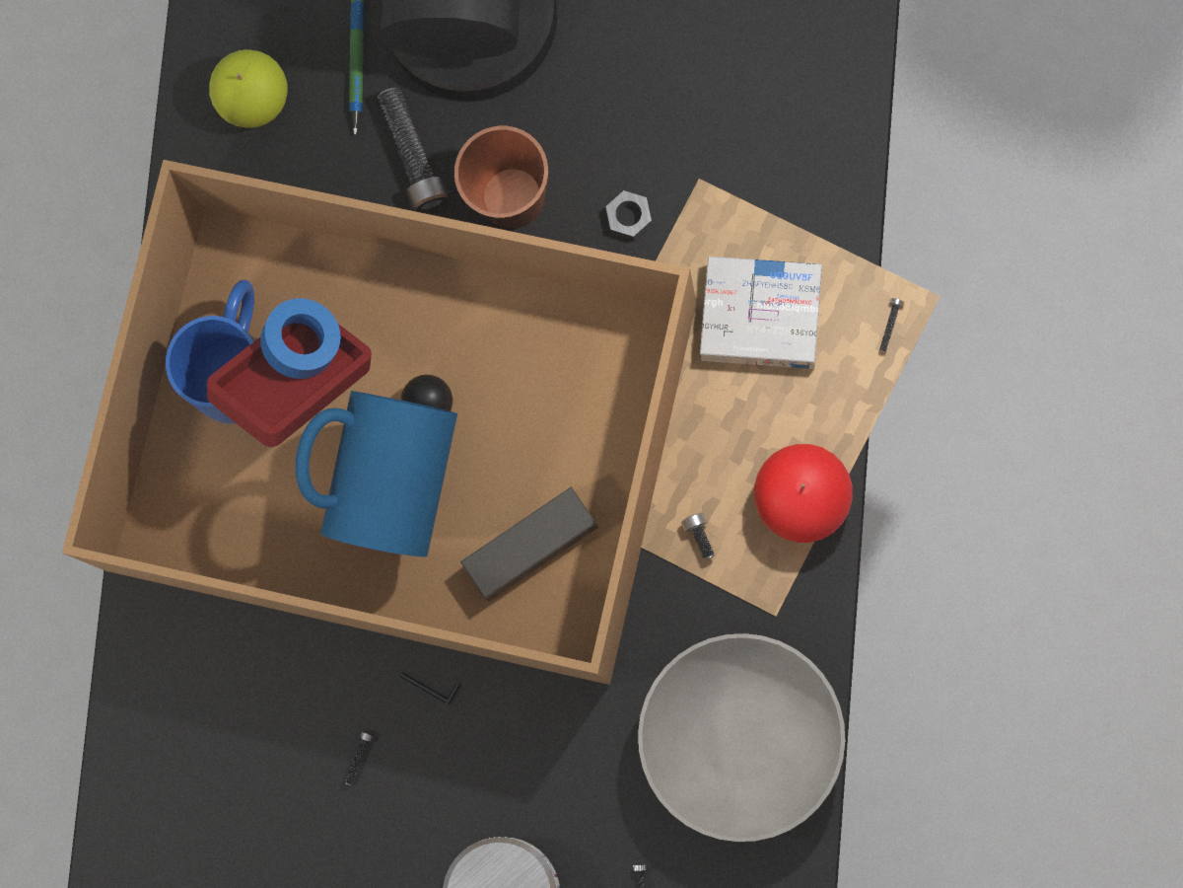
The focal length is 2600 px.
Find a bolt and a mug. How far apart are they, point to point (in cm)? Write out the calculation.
Bolt: pixel (699, 533), depth ≈ 195.8 cm
Mug: pixel (382, 473), depth ≈ 188.3 cm
Difference across the image ≈ 23.8 cm
Depth difference = 195.8 - 188.3 = 7.5 cm
Straight-line distance = sqrt(difference across the image^2 + depth difference^2) = sqrt(23.8^2 + 7.5^2) = 25.0 cm
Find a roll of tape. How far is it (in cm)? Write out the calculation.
Pixel: (307, 317)
Opposite edges: (283, 373), (318, 303)
Span in pixels = sqrt((318 - 283)^2 + (373 - 303)^2) = 78 px
True span ≈ 6.0 cm
Distance = focal length * true span / span in pixels = 2600 * 6.0 / 78 = 200.0 cm
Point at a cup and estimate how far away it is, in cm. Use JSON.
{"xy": [503, 176], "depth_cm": 202.4}
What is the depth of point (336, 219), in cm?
196.5
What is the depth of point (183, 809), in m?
1.971
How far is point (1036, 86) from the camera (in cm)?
263.6
